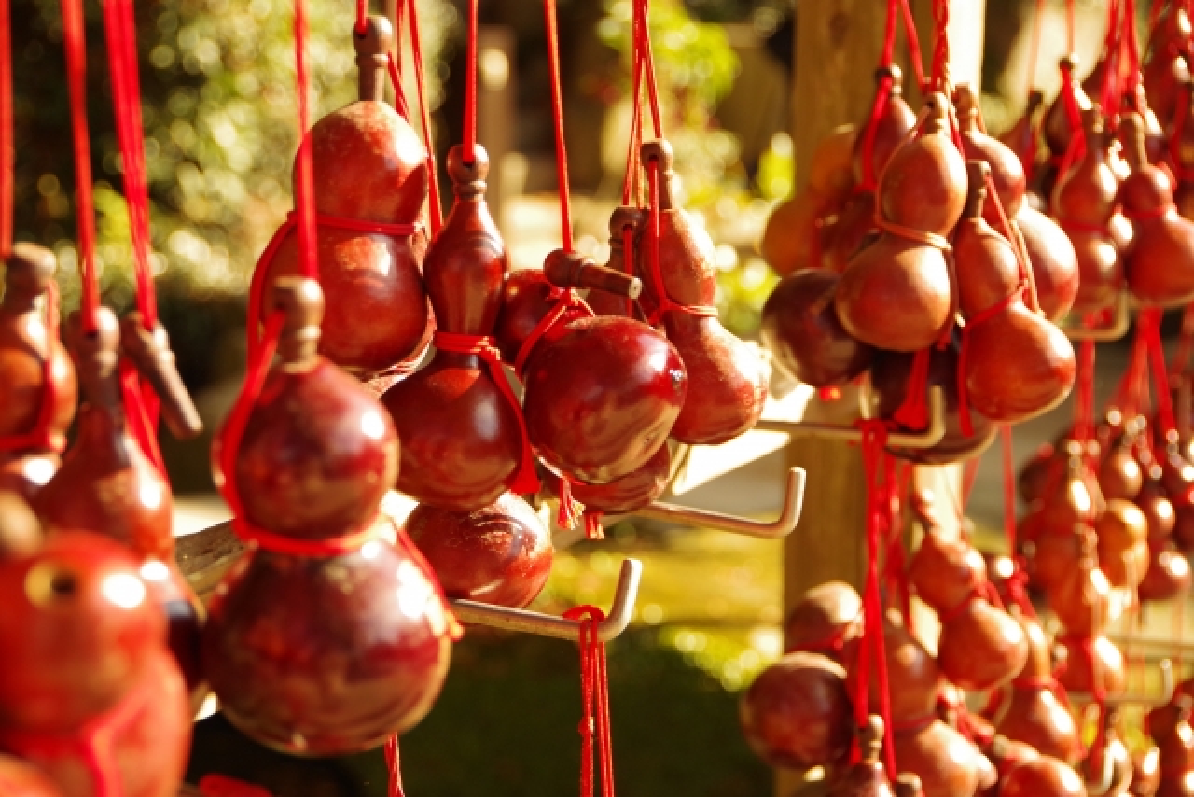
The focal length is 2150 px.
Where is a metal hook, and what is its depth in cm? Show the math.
Pixel: (555, 622)
Edges: (459, 620), (633, 603)
Apparent span = sqrt((633 - 459)^2 + (620 - 603)^2) = 175 px
True span: about 4.1 cm
Depth = focal length * true span / apparent span = 2150 * 4.1 / 175 = 50.4 cm
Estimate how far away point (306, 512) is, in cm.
39.1
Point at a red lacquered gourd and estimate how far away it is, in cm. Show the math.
Pixel: (323, 570)
Edges: (301, 282), (334, 753)
Apparent span = sqrt((334 - 301)^2 + (753 - 282)^2) = 472 px
True span: about 8.6 cm
Depth = focal length * true span / apparent span = 2150 * 8.6 / 472 = 39.2 cm
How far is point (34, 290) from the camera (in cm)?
40.0
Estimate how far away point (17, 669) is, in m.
0.350
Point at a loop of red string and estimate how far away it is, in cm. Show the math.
Pixel: (870, 592)
Edges: (874, 420), (888, 775)
Apparent span = sqrt((888 - 874)^2 + (775 - 420)^2) = 355 px
True span: about 10.7 cm
Depth = focal length * true span / apparent span = 2150 * 10.7 / 355 = 64.8 cm
